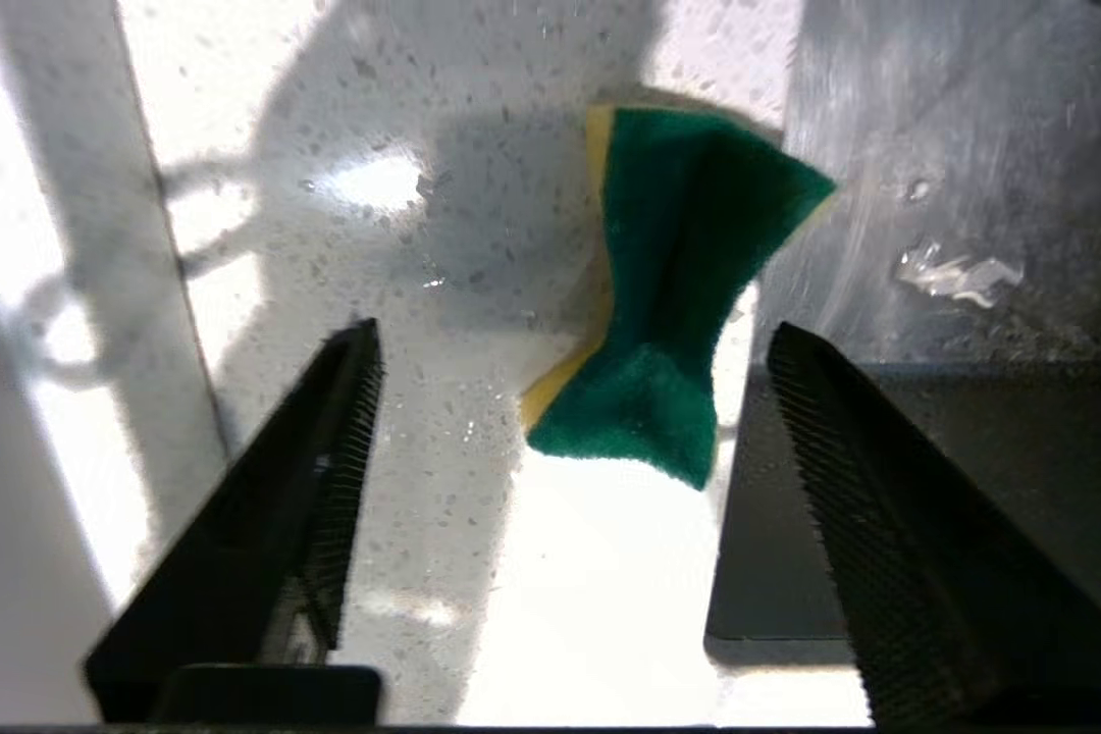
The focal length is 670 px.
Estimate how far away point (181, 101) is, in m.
0.159
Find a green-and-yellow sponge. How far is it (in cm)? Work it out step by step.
Location: (674, 296)
Edge pixels: (628, 458), (732, 120)
Span in pixels = √((732 − 628)² + (458 − 120)²) = 354 px
Real span ≈ 9.3 cm
Distance = focal length × real span / span in pixels = 670 × 9.3 / 354 = 17.6 cm
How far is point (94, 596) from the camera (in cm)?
16.2
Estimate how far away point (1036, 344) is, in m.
0.416
